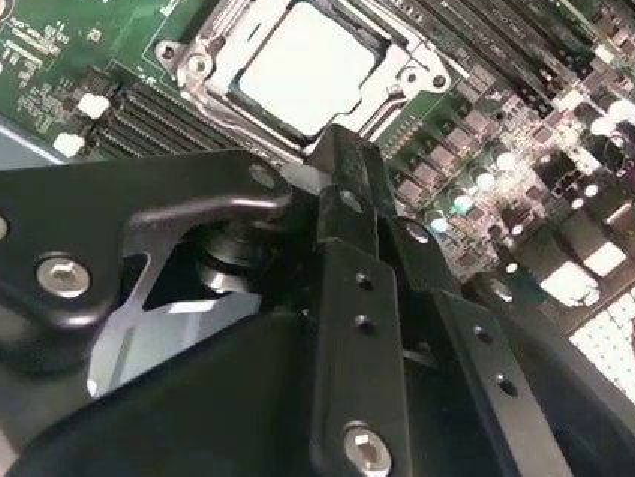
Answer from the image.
What's the distance between point (x=48, y=278) and point (x=214, y=357), in inches? Tell me briefly.
About 0.9 inches apart.
Distance, point (x=441, y=210) to point (x=465, y=411), in inches? Tell me briefly.
About 8.0 inches.
distance camera point (x=57, y=336)
(in inches) Tell me briefly.
2.6 inches.
Pick the nearer of point (x=441, y=210) and point (x=48, y=278). Answer in a sentence.
That would be point (x=48, y=278).
Tell me the distance between the camera and point (x=304, y=441). (in inches) Tell me briefly.
Roughly 2.5 inches.
In this picture, how far from the camera is point (x=465, y=411), in inches? Answer in a sentence.
The depth is 3.2 inches.
how far between point (x=304, y=441) and point (x=496, y=425)
(in inches) Tell me briefly.
Looks like 1.0 inches.
